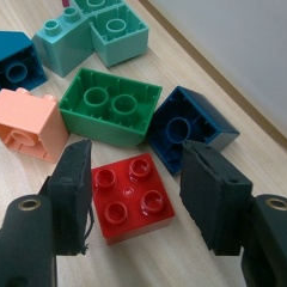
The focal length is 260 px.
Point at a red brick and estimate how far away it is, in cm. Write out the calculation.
Location: (133, 194)
Edges: (118, 162), (141, 232)
Span in pixels = √((141 - 118)² + (232 - 162)²) = 74 px
Real span ≈ 3.3 cm
Distance from the camera = focal length · real span / span in pixels = 260 · 3.3 / 74 = 11.6 cm
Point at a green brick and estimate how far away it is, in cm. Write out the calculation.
Location: (111, 111)
Edges: (62, 97), (151, 119)
Span in pixels = √((151 - 62)² + (119 - 97)²) = 92 px
Real span ≈ 4.8 cm
Distance from the camera = focal length · real span / span in pixels = 260 · 4.8 / 92 = 13.6 cm
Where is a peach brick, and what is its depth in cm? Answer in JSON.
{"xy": [23, 122], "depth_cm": 12.1}
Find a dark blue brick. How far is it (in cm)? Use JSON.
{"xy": [190, 127], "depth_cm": 12.3}
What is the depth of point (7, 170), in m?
0.14
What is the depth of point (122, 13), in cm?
17.8
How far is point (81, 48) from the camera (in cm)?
17.5
